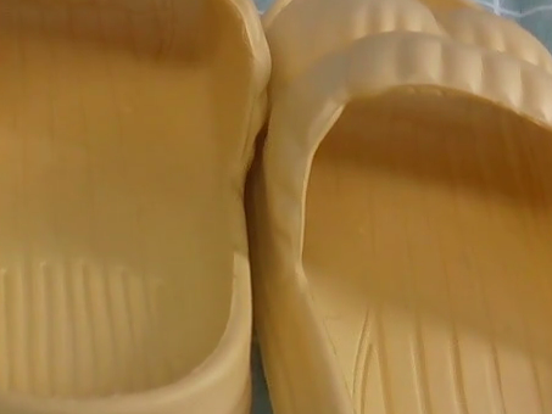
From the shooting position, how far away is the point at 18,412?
20.3 cm

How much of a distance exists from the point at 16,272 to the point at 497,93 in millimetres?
119

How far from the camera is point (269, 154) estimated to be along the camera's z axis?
27.9 centimetres

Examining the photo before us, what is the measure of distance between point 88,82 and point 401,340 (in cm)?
11.9

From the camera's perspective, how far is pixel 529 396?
0.263 m

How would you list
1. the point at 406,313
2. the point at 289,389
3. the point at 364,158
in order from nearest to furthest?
1. the point at 289,389
2. the point at 406,313
3. the point at 364,158

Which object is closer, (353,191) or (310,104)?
(310,104)

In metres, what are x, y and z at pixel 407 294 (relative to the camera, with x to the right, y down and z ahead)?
(0.033, 0.022, 0.280)

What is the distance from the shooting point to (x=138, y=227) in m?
0.276

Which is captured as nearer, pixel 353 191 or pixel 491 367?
pixel 491 367

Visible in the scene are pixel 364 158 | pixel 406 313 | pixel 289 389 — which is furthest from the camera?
pixel 364 158

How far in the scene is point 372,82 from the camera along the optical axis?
0.832ft

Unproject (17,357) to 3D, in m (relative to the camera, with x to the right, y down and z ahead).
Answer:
(-0.056, 0.032, 0.233)

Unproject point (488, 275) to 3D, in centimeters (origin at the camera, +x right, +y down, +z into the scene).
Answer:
(5.5, 1.8, 28.9)

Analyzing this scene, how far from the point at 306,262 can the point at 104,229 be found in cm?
5.1

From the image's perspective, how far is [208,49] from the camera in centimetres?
30.9

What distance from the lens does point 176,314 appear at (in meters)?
0.252

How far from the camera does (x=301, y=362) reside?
24.2 cm

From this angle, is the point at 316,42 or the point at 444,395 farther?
the point at 316,42

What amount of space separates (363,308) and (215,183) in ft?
0.171

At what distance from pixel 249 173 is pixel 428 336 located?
0.066 metres

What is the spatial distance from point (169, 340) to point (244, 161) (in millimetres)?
63

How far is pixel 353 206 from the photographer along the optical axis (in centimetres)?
30.0
